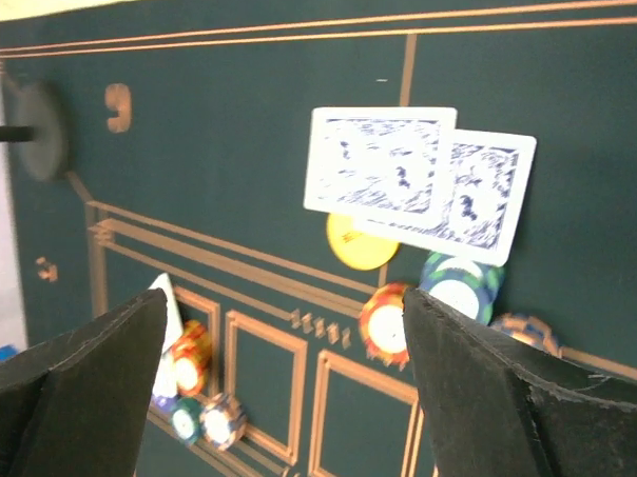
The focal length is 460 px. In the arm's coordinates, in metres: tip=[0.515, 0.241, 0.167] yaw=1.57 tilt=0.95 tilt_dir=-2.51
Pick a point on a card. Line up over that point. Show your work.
Card: pixel (378, 146)
Going straight down, the gripper lands at: (433, 273)
Gap right in the picture ≈ -0.036 m
Gap up in the picture ≈ 0.070 m
Picture right, in the arm's axes = (cos(yaw), sin(yaw)) = (cos(1.57), sin(1.57)) = (0.001, 1.000)
Picture up, in the arm's axes = (-sin(yaw), cos(yaw)) = (-1.000, 0.001)
Move = gap right × picture right + gap up × picture up = -0.036 × (0.001, 1.000) + 0.070 × (-1.000, 0.001) = (-0.070, -0.036) m
Goal = tip + move = (0.515, 0.241) + (-0.070, -0.036) = (0.445, 0.205) m
Length of the move = √((-0.070)² + (-0.036)²) = 0.079 m
Lined up before the move (within 0.02 m)? 0.079 ≥ 0.02, so no
